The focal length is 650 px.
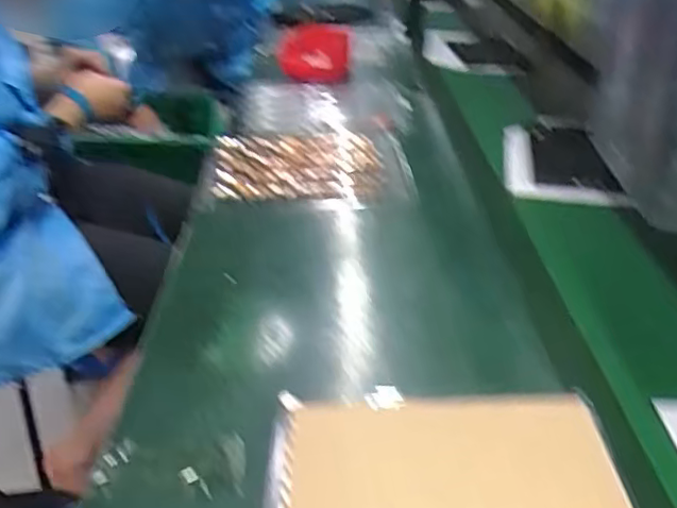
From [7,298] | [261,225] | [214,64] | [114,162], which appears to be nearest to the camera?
[261,225]

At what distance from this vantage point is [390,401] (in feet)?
1.504

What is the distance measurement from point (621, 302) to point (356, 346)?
28.3cm

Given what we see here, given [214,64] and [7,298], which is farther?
[214,64]

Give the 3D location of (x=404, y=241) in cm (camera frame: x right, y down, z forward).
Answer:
(7.9, -1.5, 76.8)

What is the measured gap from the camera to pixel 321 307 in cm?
61.0

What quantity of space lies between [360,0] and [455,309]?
1.609 m

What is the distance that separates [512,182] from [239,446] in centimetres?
64.4

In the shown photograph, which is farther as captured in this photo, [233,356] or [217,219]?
[217,219]

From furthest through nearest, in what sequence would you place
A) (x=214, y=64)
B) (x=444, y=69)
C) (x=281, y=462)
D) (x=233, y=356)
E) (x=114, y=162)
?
(x=214, y=64) > (x=444, y=69) > (x=114, y=162) > (x=233, y=356) > (x=281, y=462)

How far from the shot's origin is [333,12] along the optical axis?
183.7cm

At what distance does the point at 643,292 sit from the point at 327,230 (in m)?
0.350

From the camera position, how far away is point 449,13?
74.47 inches

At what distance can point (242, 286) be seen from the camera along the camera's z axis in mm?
668

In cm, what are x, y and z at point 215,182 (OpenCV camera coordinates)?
(-16.2, -9.4, 84.9)

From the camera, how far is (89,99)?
110.8 cm

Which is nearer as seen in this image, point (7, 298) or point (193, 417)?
point (193, 417)

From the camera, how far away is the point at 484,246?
2.354 feet

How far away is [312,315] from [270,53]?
3.277ft

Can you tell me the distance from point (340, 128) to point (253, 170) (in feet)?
0.707

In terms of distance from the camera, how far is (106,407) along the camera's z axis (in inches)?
59.83

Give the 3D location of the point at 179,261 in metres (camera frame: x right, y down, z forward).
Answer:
(-0.185, 0.009, 0.752)

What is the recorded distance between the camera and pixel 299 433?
446mm
